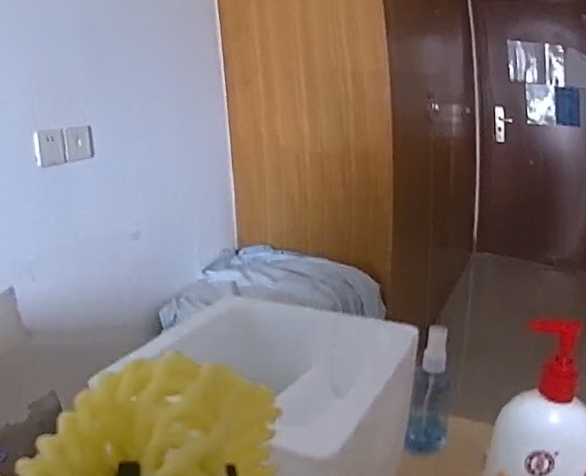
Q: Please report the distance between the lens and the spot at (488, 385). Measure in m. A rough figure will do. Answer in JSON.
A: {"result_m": 2.1}
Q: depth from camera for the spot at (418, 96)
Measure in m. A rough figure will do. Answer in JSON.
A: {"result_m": 2.0}
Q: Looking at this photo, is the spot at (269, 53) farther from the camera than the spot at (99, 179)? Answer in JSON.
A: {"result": true}
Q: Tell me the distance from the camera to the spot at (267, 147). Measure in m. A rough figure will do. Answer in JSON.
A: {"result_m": 1.8}
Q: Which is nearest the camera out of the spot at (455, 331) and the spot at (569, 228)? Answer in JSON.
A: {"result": "spot at (455, 331)"}
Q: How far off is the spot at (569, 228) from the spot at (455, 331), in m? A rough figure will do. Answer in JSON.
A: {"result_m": 1.8}
